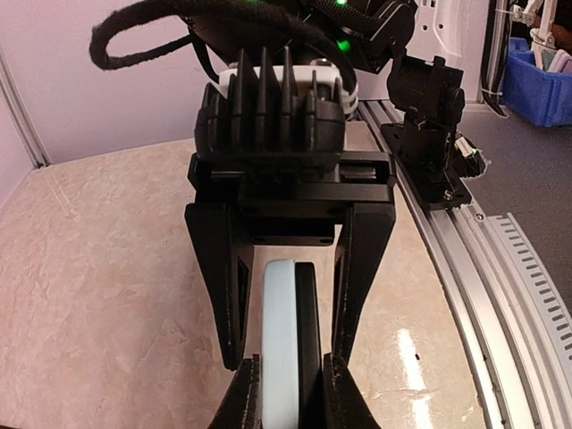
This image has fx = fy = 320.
distance camera the black phone located at (308, 331)
99 millimeters

What distance separates the light-blue phone case located at (279, 340) from the camera?
96 millimeters

Find the distance between the point at (116, 80) and the camera.
511 millimeters

The point at (106, 250) nearer to the lens than the point at (538, 280)? Write 1 for yes and 0 for no.
0

Which one is closer to the lens, the point at (79, 310) or the point at (121, 48), in this image?
the point at (79, 310)

Please report the distance between the lens and the point at (497, 231).
303 millimeters

